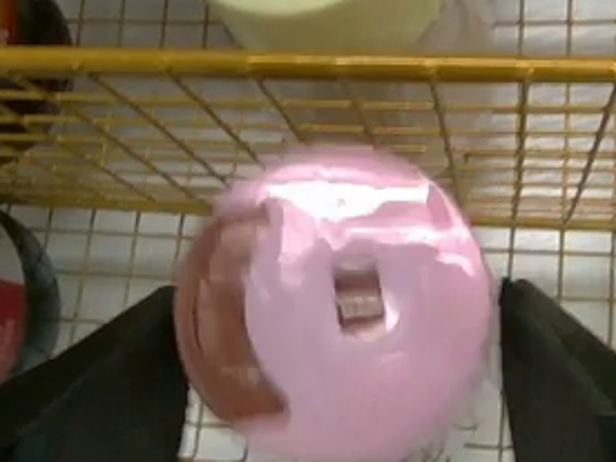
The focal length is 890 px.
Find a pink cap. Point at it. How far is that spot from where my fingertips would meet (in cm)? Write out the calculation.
Where the fingertips would meet: pixel (346, 301), depth: about 14.9 cm
Pink cap: pixel (335, 309), depth: about 12.7 cm
Ahead = object depth - fingertip depth = 12.7 - 14.9 = -2.2 cm
Right of the fingertips: about -0.1 cm
Down from the fingertips: about -0.2 cm
Distance = sqrt(ahead^2 + right^2 + down^2) = sqrt((-2.2)^2 + (-0.1)^2 + (-0.2)^2) = 2.2 cm
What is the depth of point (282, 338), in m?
0.126
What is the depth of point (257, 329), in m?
0.127
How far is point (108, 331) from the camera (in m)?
0.120
